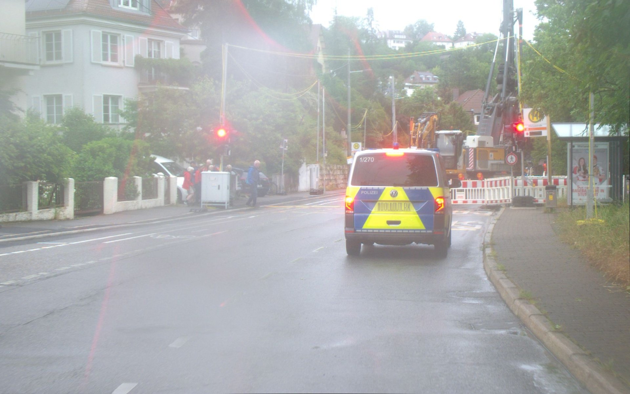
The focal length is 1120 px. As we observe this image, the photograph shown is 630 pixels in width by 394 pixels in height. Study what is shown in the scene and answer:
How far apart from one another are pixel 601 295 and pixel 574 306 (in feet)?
3.65

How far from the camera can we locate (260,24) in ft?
208

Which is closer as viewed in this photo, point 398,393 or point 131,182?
point 398,393

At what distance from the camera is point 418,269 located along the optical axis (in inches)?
696

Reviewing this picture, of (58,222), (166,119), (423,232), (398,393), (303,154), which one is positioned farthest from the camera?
(303,154)

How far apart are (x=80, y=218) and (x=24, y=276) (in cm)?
1672

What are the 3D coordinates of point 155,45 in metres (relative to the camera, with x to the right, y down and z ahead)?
(-8.08, -7.48, 57.50)

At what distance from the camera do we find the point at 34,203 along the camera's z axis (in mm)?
30009

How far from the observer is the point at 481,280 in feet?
52.6

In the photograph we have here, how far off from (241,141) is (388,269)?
81.0 ft

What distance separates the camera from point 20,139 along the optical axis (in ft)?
93.3

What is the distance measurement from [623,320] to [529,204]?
28.7m

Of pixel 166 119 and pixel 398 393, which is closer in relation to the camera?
pixel 398 393

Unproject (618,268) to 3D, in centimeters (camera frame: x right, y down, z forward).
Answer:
(392, 96, 1444)

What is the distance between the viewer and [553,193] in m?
40.7

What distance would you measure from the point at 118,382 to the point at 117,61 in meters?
47.8

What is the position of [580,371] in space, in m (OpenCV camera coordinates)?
(2.00, 1.33, 8.41)

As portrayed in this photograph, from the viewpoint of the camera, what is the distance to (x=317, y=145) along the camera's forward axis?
73.6 metres

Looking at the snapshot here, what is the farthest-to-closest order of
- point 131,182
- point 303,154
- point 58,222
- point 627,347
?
point 303,154, point 131,182, point 58,222, point 627,347

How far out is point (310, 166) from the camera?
64.5 m

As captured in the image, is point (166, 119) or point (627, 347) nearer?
point (627, 347)

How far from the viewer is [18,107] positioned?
1358 inches

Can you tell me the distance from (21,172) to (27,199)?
41.8 inches
